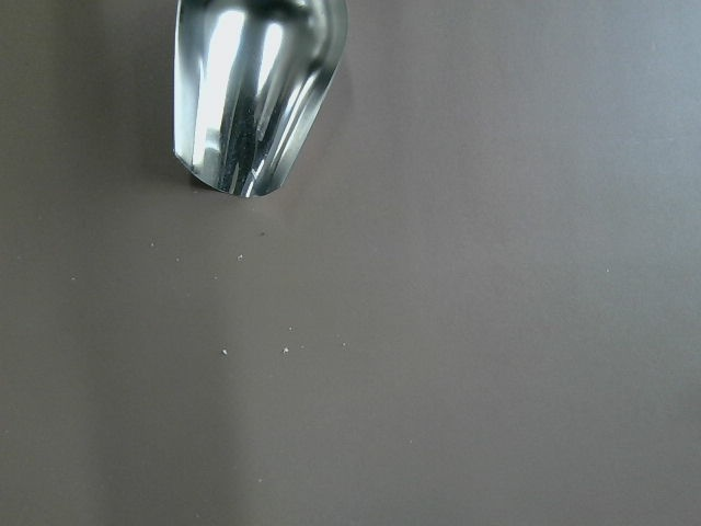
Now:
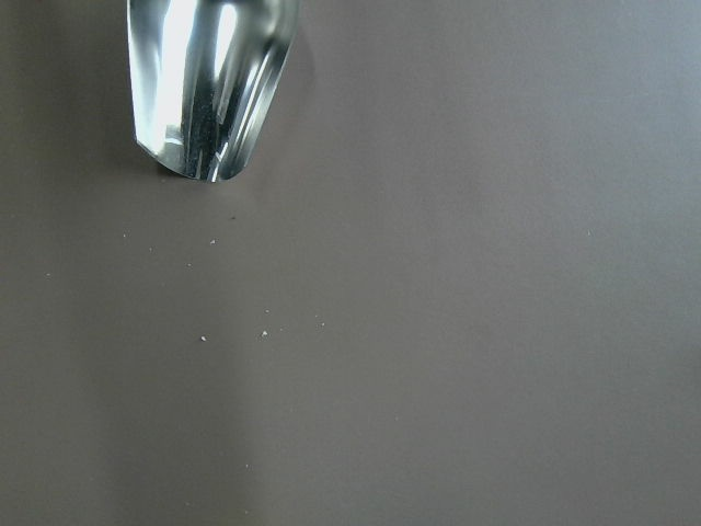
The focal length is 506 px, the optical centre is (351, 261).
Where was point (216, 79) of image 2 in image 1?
[257, 96]
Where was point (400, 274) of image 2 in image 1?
[423, 299]
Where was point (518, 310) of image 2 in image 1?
[536, 342]
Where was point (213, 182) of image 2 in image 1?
[246, 197]
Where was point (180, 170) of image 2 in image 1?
[213, 183]
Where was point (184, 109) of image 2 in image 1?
[223, 123]
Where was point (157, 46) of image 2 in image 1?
[202, 59]
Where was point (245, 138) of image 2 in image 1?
[283, 157]
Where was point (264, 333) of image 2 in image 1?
[285, 350]
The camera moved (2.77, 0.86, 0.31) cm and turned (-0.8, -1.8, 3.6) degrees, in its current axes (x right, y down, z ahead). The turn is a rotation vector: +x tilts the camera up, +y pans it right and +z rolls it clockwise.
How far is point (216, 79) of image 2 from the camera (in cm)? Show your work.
Match in image 1: (257, 96)
Lens distortion: small
Without the rotation = (257, 96) rotated by (0.8, 1.8, -3.6) degrees = (263, 95)
Parallax in x = 263 - 216 = 47 px
Pixels from centre = 263 - 351 = -88 px
Depth = (focal length * move right - pixels from centre * move ahead) / parallax = (506 * 2.77 - (-88) * 0.31) / 47 = (1401.62 - (-27.28)) / 47 = 1428.9 / 47 = 30.4 cm
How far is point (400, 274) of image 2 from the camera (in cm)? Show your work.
Match in image 1: (423, 299)
Lens distortion: small
Without the rotation = (423, 299) rotated by (0.8, 1.8, -3.6) degrees = (441, 287)
Parallax in x = 441 - 400 = 41 px
Pixels from centre = 441 - 351 = 90 px
Depth = (focal length * move right - pixels from centre * move ahead) / parallax = (506 * 2.77 - 90 * 0.31) / 41 = (1401.62 - 27.9) / 41 = 1373.72 / 41 = 33.5 cm
